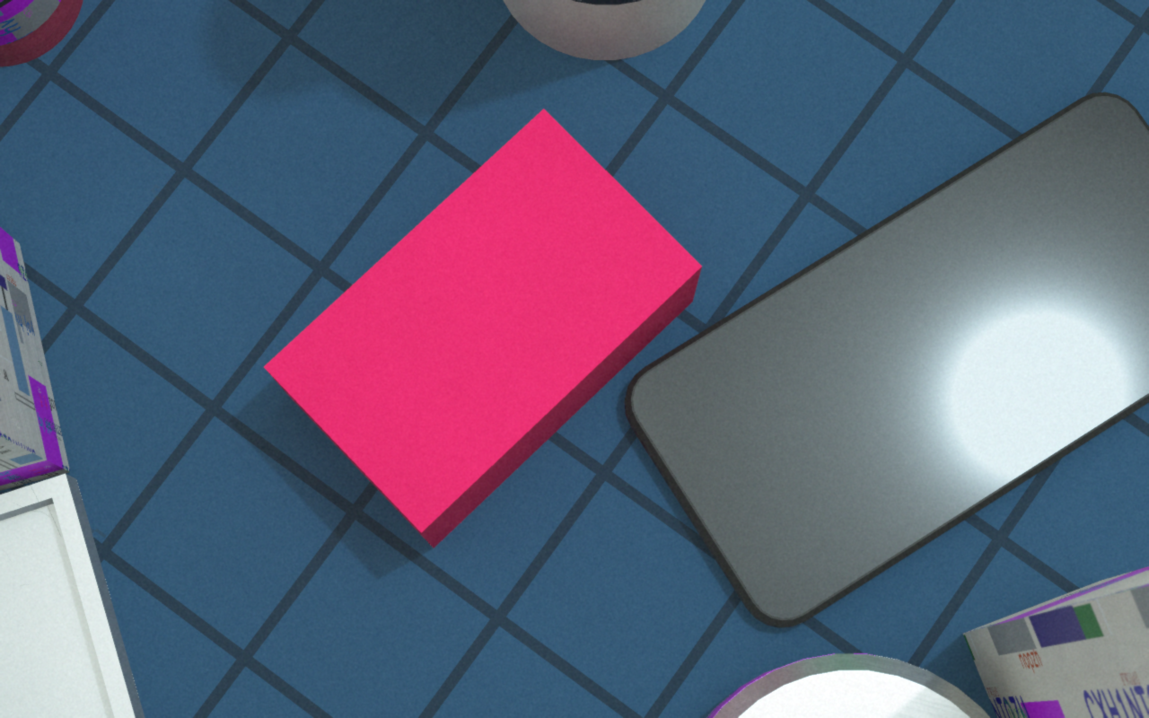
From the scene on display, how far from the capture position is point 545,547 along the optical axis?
49.0 centimetres

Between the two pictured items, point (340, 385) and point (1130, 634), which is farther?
point (340, 385)

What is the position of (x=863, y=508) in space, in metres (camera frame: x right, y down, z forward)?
(0.072, 0.037, 0.484)

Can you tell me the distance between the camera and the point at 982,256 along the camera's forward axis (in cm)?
49.6

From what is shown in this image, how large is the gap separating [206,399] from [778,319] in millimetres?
147

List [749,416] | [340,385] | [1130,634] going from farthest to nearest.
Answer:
[749,416], [340,385], [1130,634]

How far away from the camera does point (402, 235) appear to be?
19.90 inches

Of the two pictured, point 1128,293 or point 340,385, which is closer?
point 340,385

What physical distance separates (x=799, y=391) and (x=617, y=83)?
96 mm

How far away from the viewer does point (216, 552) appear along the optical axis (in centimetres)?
49.0

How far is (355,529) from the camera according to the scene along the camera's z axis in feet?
1.611

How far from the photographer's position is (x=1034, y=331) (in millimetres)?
492

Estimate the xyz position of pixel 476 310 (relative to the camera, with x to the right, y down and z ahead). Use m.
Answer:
(-0.023, -0.012, 0.462)

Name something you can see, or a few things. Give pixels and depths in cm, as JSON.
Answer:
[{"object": "block", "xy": [487, 327], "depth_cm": 46.1}]

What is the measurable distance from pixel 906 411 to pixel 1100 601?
0.443 ft

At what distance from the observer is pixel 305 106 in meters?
0.512

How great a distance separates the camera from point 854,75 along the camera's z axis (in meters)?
0.513

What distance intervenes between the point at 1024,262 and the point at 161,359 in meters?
0.221
